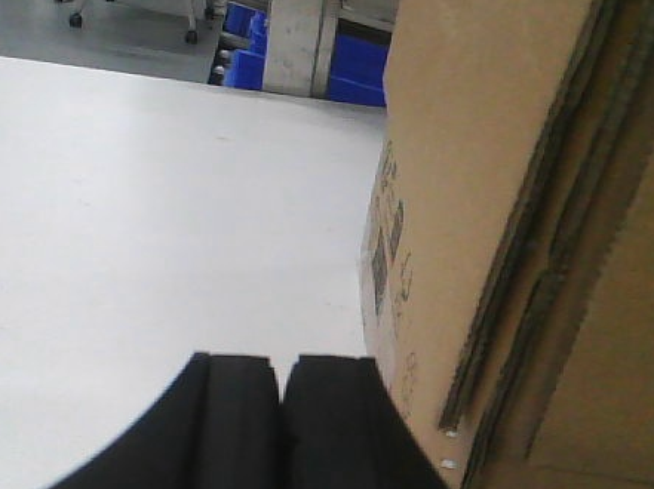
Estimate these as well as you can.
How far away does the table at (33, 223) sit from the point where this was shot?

46.5 centimeters.

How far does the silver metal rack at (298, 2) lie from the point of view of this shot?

70.6 centimeters.

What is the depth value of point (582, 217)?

15.4 centimeters.

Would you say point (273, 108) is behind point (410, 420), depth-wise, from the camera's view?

Yes.

